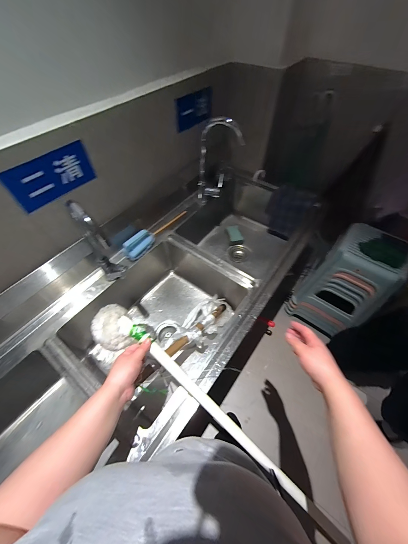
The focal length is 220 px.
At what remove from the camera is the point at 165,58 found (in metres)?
0.660

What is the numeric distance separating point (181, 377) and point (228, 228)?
83.2 centimetres

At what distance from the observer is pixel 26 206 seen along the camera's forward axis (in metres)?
0.573

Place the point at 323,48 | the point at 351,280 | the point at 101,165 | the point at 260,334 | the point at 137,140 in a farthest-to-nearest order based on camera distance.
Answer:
the point at 260,334
the point at 351,280
the point at 323,48
the point at 137,140
the point at 101,165

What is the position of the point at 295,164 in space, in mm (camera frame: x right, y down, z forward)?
(489, -574, 1158)

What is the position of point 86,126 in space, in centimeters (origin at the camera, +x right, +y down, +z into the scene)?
(-29.9, -37.0, 55.2)

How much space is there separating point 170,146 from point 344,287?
3.494 feet

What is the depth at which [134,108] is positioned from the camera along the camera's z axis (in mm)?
659

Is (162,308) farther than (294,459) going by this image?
No

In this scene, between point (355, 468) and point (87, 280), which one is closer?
point (355, 468)

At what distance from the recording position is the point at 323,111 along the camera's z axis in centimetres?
97.9

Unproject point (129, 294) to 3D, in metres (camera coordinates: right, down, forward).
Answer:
(-0.315, 0.095, 0.912)

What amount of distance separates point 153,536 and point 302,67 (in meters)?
1.317

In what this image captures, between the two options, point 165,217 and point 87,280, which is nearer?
point 87,280

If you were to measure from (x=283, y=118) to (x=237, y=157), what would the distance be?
262 mm

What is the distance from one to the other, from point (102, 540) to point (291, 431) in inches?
49.71

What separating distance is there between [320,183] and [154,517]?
1.399 m

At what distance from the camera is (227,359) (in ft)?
2.019

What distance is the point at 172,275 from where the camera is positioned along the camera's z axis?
1058 millimetres

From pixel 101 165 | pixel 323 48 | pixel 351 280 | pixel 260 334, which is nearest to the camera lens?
pixel 101 165

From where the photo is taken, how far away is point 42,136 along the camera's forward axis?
0.509m

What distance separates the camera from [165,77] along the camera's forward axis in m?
0.697

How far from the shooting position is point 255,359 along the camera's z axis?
4.353 feet
